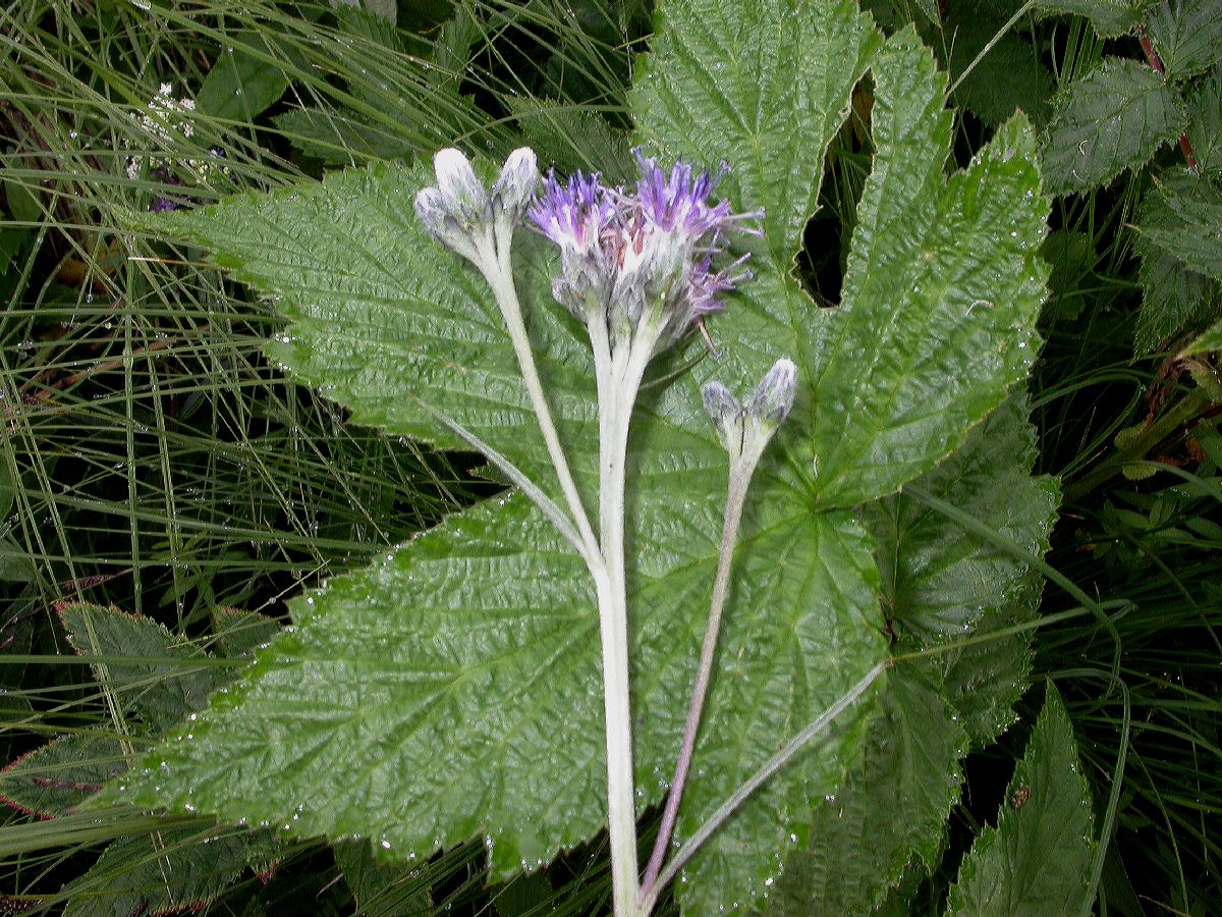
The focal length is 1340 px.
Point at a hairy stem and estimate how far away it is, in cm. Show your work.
Pixel: (703, 671)
Opposite edges: (644, 899), (739, 463)
Span in pixels = √((739 - 644)² + (899 - 463)²) = 446 px
Actual span ≈ 7.1 cm
Distance = focal length × actual span / span in pixels = 1340 × 7.1 / 446 = 21.3 cm
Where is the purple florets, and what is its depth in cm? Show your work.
Pixel: (642, 246)
Opposite edges: (532, 219), (750, 273)
Span in pixels = √((750 - 532)² + (273 - 219)²) = 225 px
Actual span ≈ 3.7 cm
Distance = focal length × actual span / span in pixels = 1340 × 3.7 / 225 = 22.0 cm
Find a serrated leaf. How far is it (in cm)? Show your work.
Pixel: (506, 687)
Opposite edges: (121, 797), (867, 601)
Span in pixels = √((867 - 121)² + (797 - 601)²) = 771 px
Actual span ≈ 12.4 cm
Distance = focal length × actual span / span in pixels = 1340 × 12.4 / 771 = 21.6 cm
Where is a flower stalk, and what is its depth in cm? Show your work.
Pixel: (743, 467)
Opposite edges: (646, 912), (782, 360)
Span in pixels = √((782 - 646)² + (912 - 360)²) = 569 px
Actual span ≈ 9.2 cm
Distance = focal length × actual span / span in pixels = 1340 × 9.2 / 569 = 21.7 cm
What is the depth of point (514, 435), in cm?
23.3
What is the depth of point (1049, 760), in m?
0.234
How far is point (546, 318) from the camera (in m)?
0.239
